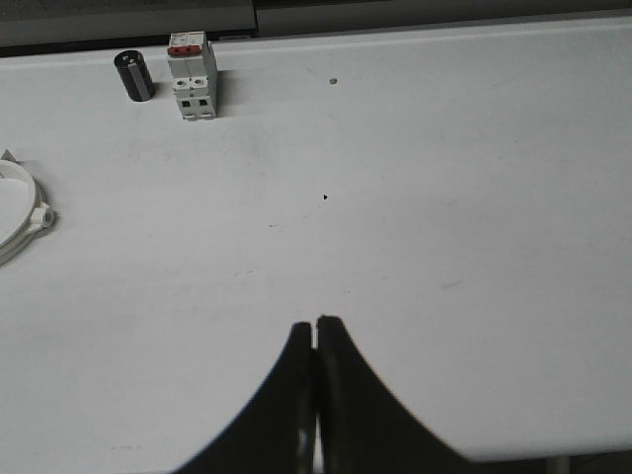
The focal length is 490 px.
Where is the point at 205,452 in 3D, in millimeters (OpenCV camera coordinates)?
(-14, 30, 66)

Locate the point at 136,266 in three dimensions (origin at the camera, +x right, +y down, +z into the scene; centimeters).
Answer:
(-15.2, 3.5, 42.2)

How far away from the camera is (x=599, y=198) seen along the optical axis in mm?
442

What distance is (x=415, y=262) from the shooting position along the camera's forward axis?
41.2cm

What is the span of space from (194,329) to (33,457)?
0.440ft

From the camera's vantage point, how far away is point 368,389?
0.082 meters

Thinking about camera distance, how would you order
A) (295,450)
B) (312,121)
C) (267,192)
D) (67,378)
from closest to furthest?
(295,450)
(67,378)
(267,192)
(312,121)

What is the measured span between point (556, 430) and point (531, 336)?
0.067 meters

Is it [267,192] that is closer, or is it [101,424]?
[101,424]

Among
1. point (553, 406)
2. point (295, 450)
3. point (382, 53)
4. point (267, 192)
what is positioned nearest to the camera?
point (295, 450)

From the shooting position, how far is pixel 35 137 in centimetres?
51.8

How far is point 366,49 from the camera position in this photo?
582 mm

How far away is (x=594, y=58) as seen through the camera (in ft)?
1.829

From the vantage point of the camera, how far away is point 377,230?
432 millimetres

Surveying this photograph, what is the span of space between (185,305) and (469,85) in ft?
1.249

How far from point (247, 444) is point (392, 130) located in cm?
46.4

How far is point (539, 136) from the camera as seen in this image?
1.610 ft

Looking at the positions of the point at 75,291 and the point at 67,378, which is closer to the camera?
the point at 67,378

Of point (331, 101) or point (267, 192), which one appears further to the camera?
point (331, 101)

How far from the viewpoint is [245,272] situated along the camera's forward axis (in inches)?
16.26

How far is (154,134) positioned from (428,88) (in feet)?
0.985

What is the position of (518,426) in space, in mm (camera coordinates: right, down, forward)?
(140, 136, 333)

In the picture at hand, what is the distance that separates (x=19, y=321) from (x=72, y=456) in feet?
0.408
